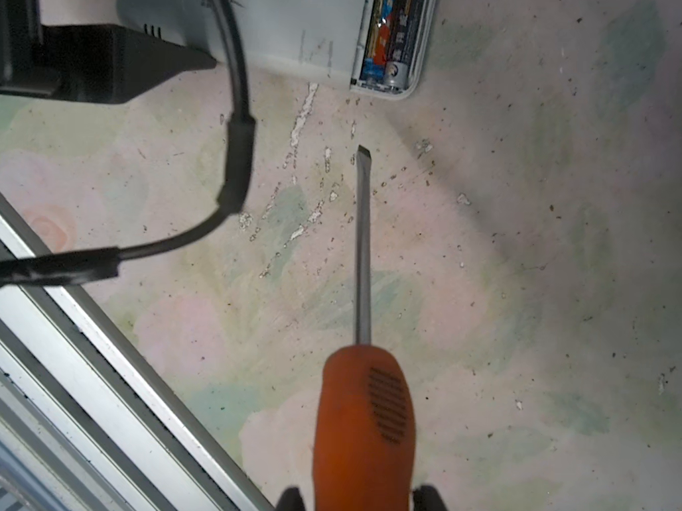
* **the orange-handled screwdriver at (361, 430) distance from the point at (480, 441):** 195 millimeters
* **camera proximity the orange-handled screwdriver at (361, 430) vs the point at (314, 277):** the orange-handled screwdriver at (361, 430)
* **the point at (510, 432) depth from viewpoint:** 252 millimeters
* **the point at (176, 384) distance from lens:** 250 millimeters
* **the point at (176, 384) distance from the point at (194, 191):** 101 millimeters
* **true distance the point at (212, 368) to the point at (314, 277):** 75 millimeters
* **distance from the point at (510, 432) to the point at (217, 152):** 212 millimeters
